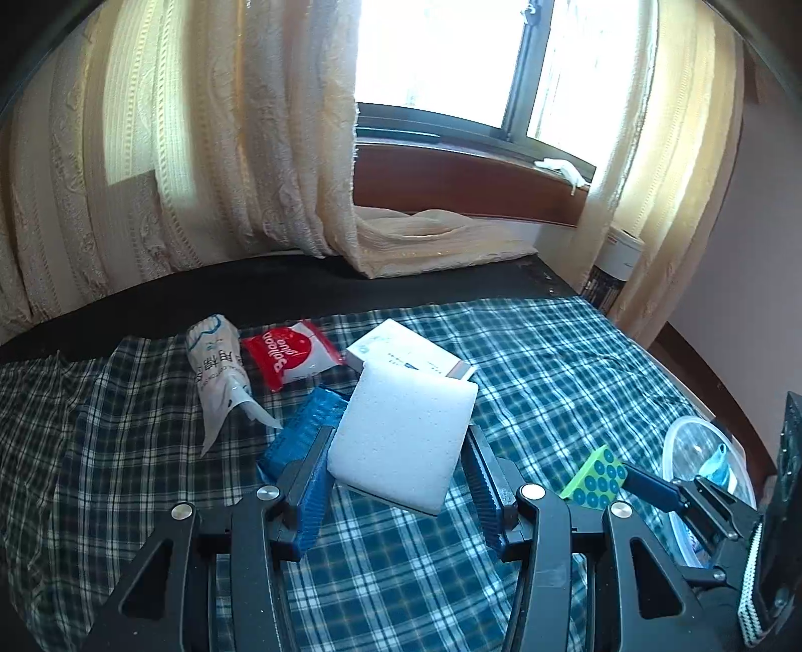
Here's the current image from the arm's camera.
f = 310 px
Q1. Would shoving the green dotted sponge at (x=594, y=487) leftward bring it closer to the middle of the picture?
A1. yes

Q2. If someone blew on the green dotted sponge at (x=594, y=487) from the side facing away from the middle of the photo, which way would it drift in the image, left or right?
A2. left

